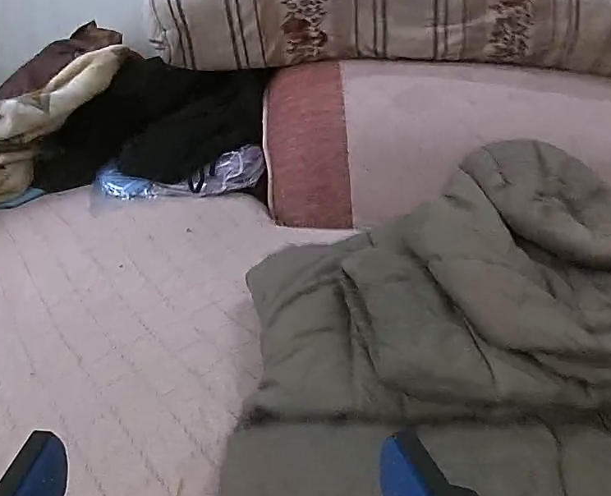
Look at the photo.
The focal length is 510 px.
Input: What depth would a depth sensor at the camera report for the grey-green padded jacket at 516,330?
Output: 29 cm
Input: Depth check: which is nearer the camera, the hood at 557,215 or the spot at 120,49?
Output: the hood at 557,215
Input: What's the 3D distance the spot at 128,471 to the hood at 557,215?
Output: 34 cm
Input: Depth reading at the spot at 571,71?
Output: 67 cm
